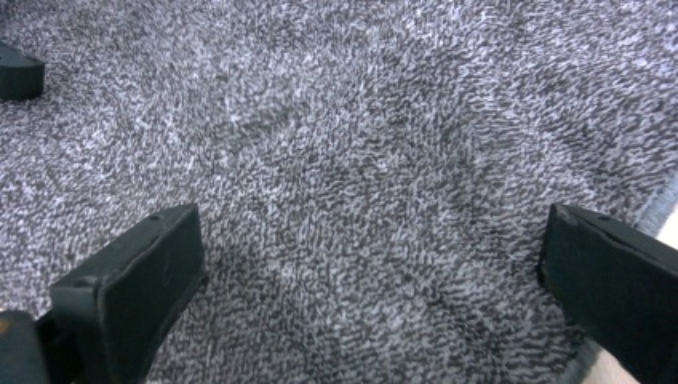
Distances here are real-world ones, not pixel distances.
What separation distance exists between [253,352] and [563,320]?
0.073 meters

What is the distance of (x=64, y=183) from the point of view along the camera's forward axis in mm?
105

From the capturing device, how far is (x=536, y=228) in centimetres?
8.8

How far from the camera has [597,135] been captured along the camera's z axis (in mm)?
95

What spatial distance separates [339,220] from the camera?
0.093 meters

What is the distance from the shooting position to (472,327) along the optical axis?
8.1 cm

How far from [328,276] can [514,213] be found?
0.165 ft

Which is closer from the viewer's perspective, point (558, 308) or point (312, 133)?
point (558, 308)

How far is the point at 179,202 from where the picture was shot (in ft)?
0.325

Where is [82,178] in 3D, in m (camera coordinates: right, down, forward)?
(-0.078, -0.004, 0.105)

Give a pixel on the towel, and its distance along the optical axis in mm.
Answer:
(360, 120), 103 mm

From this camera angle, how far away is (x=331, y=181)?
0.097 meters

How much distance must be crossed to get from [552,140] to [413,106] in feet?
0.129

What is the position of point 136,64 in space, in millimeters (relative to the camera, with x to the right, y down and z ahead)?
(-80, -50, 137)

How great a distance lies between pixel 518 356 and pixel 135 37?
0.566 ft

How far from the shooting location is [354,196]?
95mm

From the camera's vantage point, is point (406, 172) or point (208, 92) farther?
point (208, 92)
